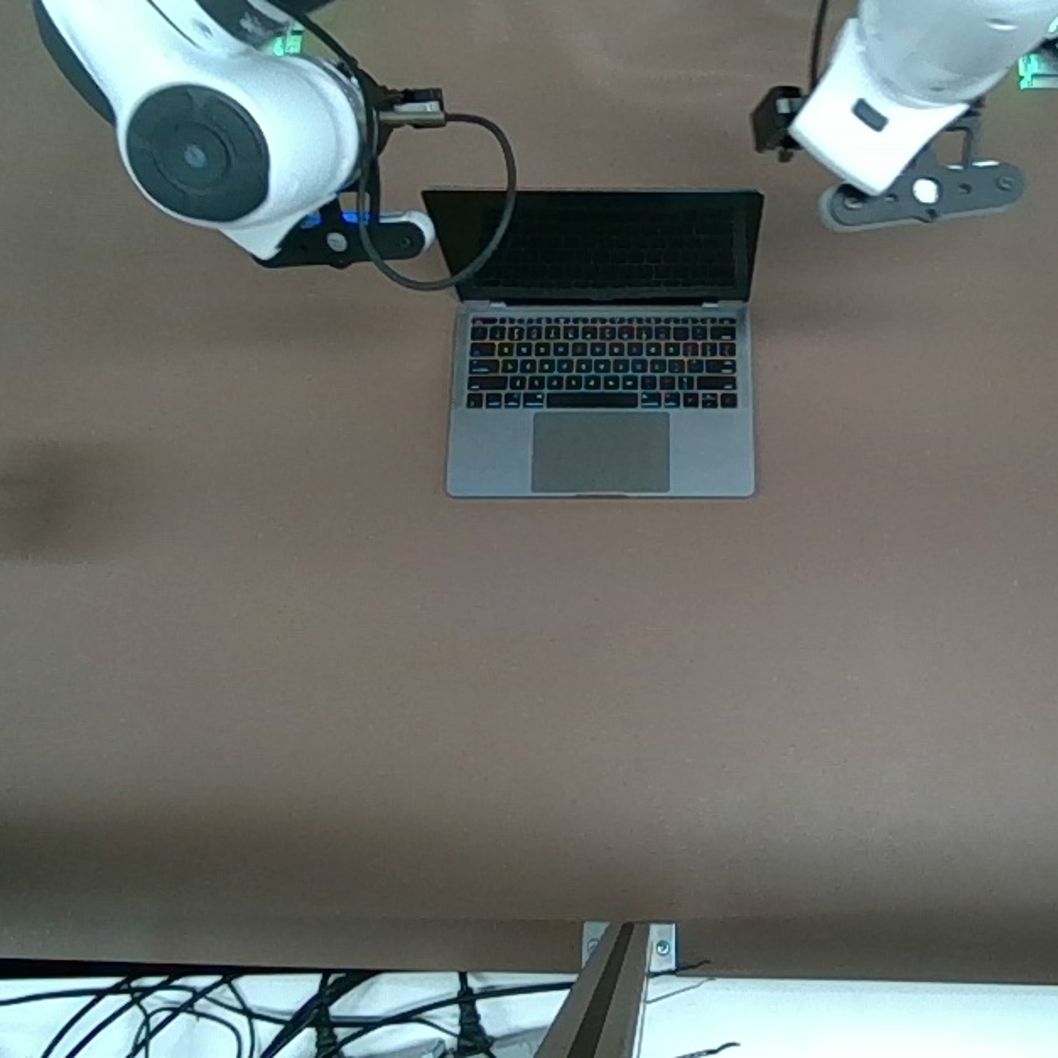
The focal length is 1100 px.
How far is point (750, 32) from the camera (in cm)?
124.6
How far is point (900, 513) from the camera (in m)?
1.088
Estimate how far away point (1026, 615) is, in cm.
105.5
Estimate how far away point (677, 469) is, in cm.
109.2
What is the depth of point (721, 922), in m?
0.966
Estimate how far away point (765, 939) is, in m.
0.964
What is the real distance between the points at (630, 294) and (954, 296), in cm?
34.3
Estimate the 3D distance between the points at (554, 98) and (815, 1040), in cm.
97.5
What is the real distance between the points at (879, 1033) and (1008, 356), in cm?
65.4
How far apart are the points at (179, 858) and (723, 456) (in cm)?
62.0
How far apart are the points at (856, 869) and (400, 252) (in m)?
0.664
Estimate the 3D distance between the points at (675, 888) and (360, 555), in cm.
42.9
